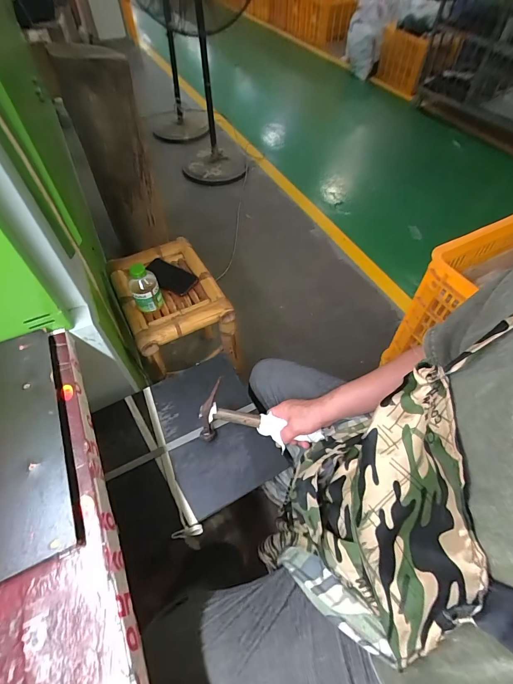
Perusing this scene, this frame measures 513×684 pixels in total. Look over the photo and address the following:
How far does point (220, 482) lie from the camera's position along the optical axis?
63.6 cm

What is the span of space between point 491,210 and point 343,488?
2.043m

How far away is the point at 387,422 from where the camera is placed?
1.243 feet

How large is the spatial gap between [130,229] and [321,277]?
96.0 centimetres

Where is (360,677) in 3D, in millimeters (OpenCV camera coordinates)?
(128, 412, 412)

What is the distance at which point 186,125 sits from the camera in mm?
2221

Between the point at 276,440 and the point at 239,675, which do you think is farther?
the point at 276,440

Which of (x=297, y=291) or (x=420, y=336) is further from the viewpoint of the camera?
(x=297, y=291)

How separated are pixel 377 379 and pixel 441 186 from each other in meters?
1.885

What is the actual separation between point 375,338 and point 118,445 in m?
1.150

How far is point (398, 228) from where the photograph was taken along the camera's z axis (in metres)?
1.845

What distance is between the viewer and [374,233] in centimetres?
184.0

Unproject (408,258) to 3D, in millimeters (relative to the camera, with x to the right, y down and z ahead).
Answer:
(820, -449, 1804)

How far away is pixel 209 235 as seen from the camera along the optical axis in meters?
1.726

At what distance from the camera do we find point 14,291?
1.600 ft

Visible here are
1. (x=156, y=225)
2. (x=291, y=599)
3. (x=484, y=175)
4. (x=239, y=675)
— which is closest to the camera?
(x=239, y=675)

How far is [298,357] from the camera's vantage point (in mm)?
1470

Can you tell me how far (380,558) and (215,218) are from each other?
170.5 cm

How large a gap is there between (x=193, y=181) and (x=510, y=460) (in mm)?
2012

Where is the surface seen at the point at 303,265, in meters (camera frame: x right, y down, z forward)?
(0.253, -0.409, 1.795)

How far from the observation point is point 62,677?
0.321 m

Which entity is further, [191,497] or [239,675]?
[191,497]

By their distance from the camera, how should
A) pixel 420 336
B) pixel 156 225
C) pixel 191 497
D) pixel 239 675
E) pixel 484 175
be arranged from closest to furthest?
pixel 239 675 → pixel 191 497 → pixel 420 336 → pixel 156 225 → pixel 484 175
